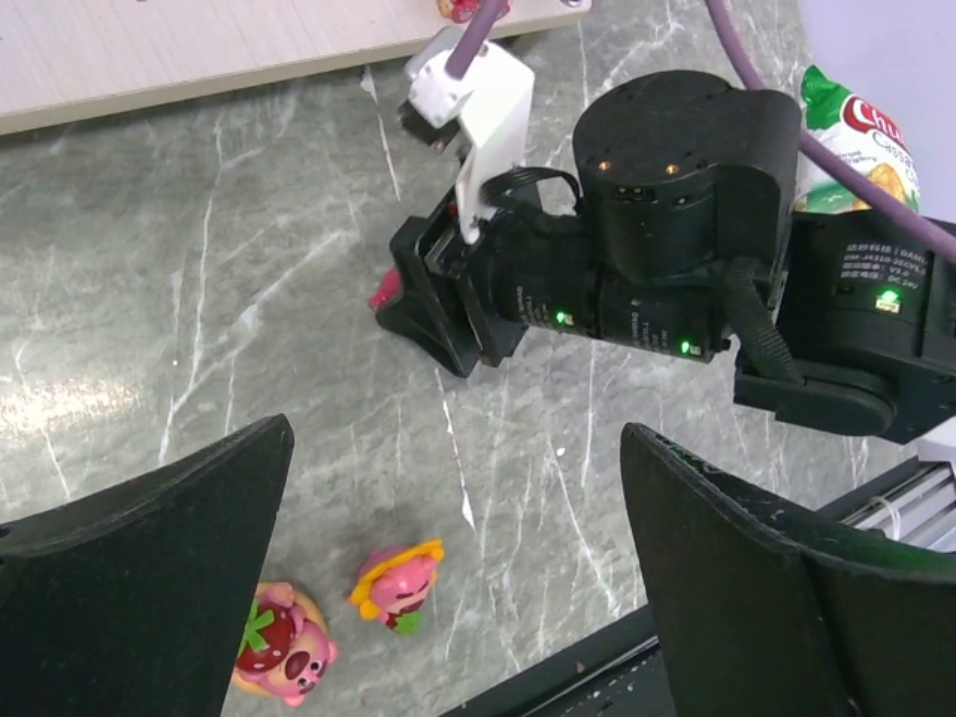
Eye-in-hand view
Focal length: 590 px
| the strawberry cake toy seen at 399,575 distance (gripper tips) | 18.7 centimetres |
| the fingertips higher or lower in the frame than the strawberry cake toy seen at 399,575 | higher |
